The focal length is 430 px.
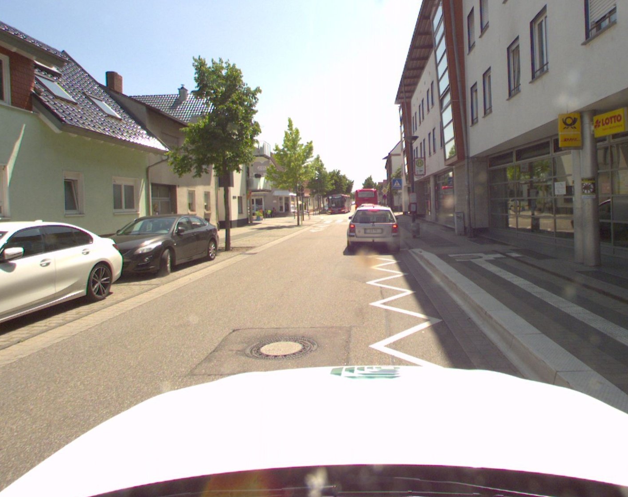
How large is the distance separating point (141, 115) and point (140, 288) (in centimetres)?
1332

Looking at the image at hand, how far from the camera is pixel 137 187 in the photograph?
19.1 meters

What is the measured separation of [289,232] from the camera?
2531 cm

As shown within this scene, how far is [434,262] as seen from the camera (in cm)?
939

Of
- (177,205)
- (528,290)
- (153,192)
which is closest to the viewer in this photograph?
(528,290)

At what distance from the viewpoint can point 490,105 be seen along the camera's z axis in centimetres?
1373

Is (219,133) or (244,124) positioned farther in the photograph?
(244,124)

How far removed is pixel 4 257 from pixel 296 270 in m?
5.44

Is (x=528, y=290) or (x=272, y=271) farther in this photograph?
(x=272, y=271)

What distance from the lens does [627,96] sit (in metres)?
6.72

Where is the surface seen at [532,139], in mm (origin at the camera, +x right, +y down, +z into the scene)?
(6453, -3151, 11813)

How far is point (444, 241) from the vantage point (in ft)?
51.7

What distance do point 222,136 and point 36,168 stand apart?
5505 millimetres

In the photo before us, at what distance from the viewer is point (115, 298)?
8226mm

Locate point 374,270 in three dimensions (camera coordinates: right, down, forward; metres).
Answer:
(1.45, 0.47, 9.92)

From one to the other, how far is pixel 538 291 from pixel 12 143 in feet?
44.3

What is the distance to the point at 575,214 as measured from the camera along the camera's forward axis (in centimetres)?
835

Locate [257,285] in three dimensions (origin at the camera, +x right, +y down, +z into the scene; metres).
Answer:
(-1.04, 0.67, 8.59)

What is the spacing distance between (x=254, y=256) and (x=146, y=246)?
415 cm

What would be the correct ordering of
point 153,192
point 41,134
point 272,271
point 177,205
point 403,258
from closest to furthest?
point 272,271 → point 403,258 → point 41,134 → point 153,192 → point 177,205

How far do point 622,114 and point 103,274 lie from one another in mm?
10638

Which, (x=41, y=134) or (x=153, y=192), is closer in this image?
(x=41, y=134)

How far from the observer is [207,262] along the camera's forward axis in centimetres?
1287
